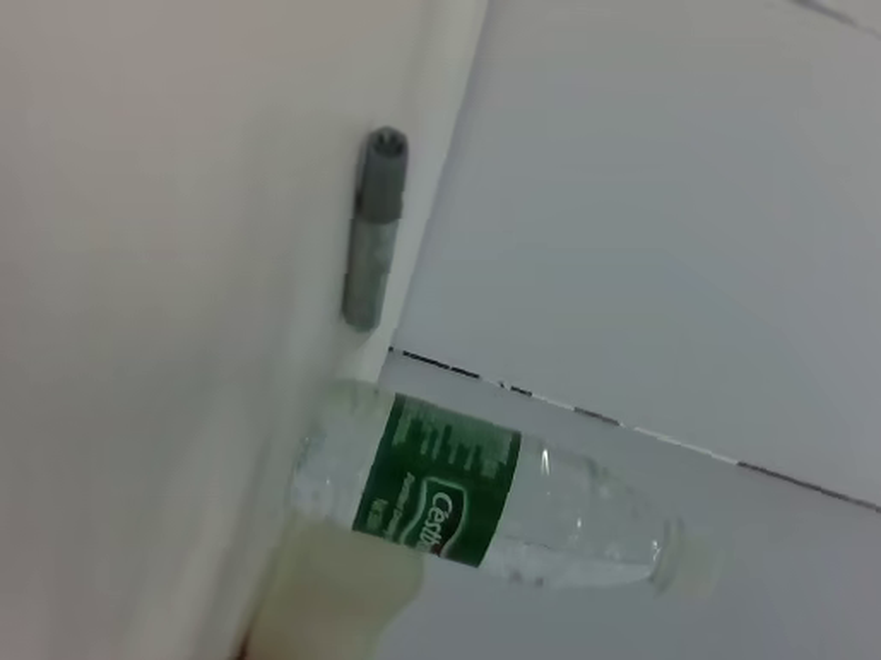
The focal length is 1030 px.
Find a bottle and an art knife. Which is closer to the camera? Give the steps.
Bottle: pixel (498, 505), depth ~ 40.0 cm
Art knife: pixel (372, 221), depth ~ 31.5 cm
Depths: 31.5 < 40.0
Closer to the camera: art knife
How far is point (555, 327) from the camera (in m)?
0.931
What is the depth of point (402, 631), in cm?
72.5
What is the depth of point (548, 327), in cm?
93.1
